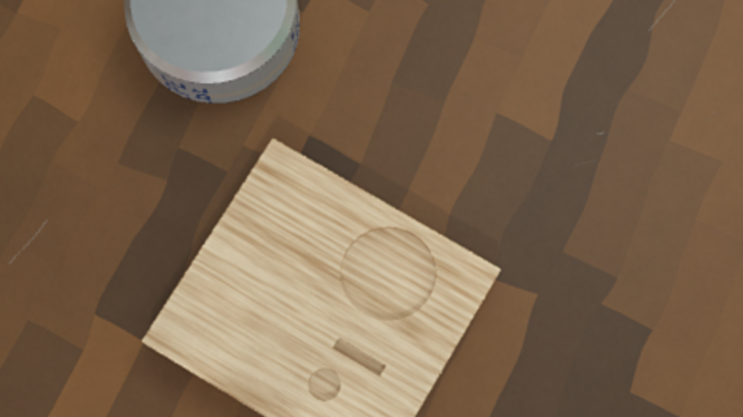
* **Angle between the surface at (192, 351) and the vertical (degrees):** 90 degrees
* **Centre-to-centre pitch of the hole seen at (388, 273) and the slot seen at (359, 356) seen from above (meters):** 0.04 m
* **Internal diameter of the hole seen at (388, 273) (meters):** 0.05 m
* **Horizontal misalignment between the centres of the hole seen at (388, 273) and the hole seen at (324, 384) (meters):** 0.06 m
